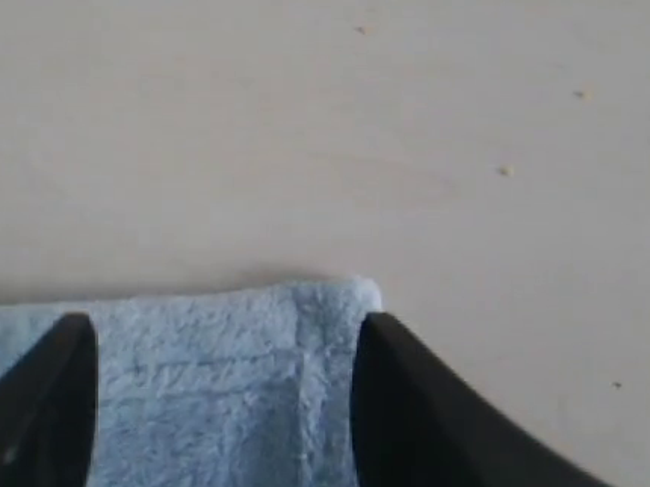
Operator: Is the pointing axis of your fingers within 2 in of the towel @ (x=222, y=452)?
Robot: Yes.
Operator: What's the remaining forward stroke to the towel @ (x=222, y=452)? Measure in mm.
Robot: 20 mm.
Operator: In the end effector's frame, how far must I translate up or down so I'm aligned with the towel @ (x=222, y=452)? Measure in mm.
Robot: Down 35 mm.
